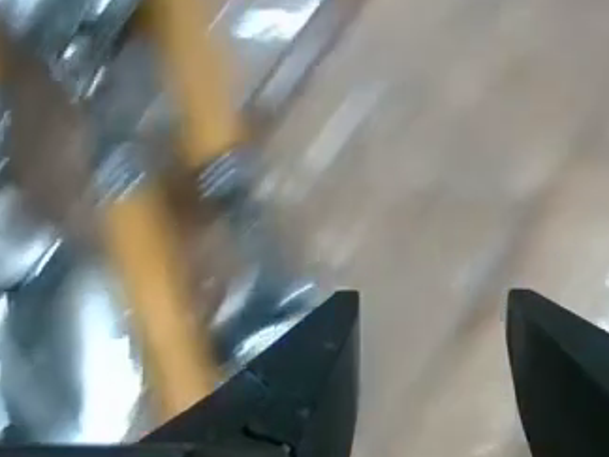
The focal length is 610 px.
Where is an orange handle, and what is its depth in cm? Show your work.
Location: (140, 224)
Endpoints: (131, 307), (187, 290)
Size in the image = √((187 - 131)² + (307 - 290)²) = 59 px
Physical size ≈ 1.5 cm
Depth = focal length × physical size / size in the image = 610 × 1.5 / 59 = 15.5 cm
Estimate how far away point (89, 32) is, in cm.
16.5
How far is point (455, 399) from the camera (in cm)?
22.1
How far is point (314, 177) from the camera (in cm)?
19.5
